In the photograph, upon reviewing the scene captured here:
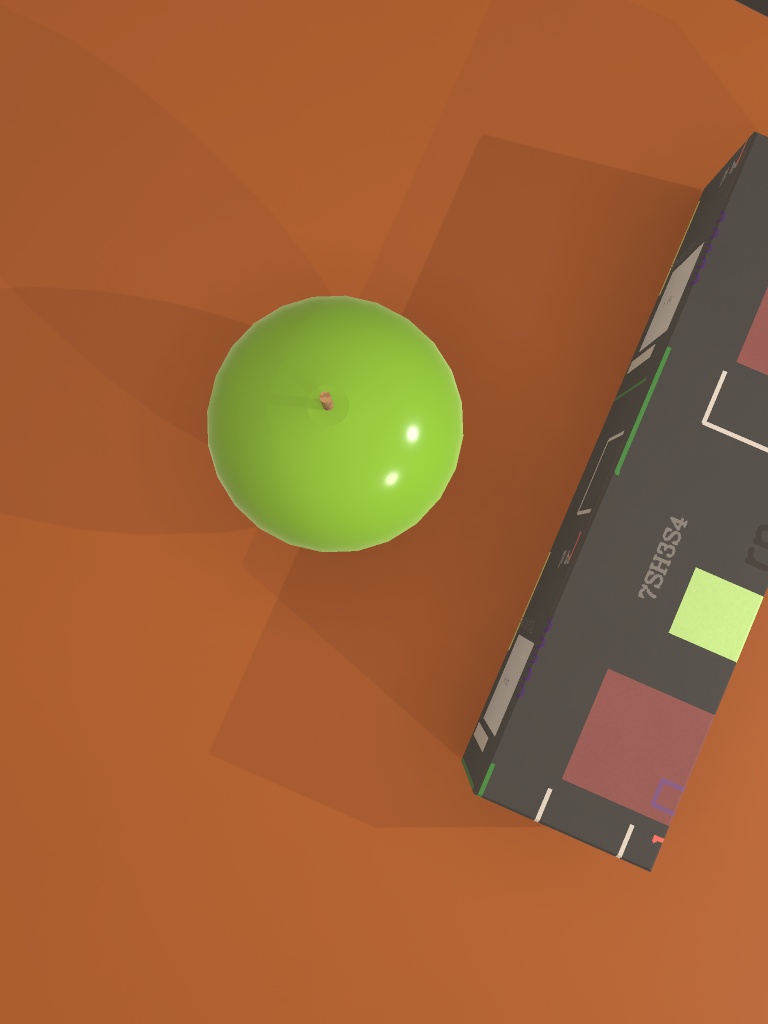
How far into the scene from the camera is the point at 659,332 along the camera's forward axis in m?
0.229

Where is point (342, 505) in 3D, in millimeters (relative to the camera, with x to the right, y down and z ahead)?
(-10, -2, 195)

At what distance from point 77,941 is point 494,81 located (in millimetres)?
290

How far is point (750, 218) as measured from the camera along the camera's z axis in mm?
218

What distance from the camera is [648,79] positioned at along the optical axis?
10.14 inches

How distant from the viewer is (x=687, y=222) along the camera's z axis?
0.837 feet

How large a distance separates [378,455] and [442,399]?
0.023 metres

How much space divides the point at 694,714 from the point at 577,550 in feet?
0.168

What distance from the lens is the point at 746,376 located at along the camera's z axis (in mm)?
216

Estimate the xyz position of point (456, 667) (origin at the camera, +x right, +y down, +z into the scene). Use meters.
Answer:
(0.022, 0.047, 0.248)

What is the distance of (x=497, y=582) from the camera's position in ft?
0.819

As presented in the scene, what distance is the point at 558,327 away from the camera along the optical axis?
0.254 meters

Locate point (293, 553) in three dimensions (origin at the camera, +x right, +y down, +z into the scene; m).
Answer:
(-0.027, 0.013, 0.250)

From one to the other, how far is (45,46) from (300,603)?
0.191 m

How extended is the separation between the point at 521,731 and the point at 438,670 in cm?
4.2

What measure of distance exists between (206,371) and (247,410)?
6.6 cm

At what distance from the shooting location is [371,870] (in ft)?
0.804

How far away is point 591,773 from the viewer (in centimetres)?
21.1

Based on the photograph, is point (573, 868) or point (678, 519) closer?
point (678, 519)

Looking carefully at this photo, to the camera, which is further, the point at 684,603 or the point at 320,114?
the point at 320,114
